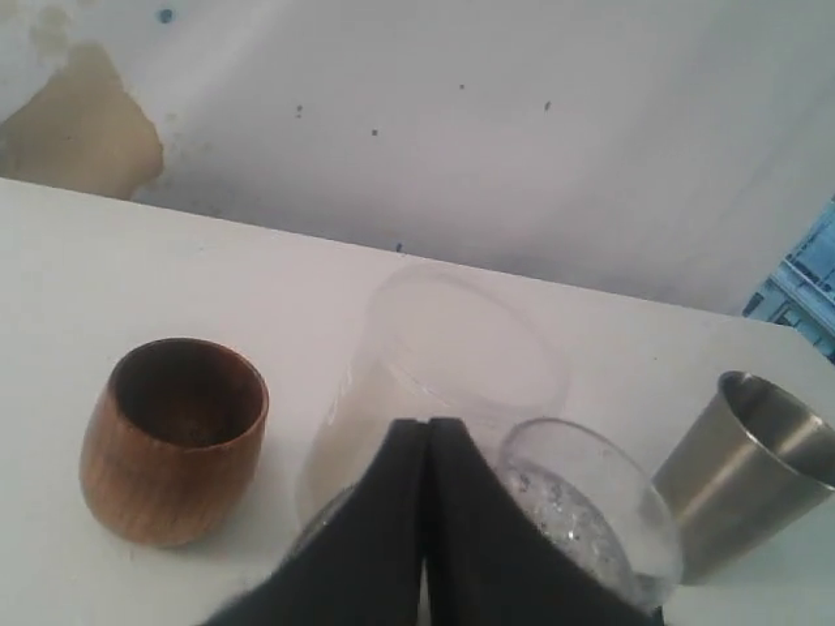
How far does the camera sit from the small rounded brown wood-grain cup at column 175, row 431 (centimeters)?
roughly 31.5 centimeters
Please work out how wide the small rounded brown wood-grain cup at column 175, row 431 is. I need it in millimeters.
roughly 71 millimeters
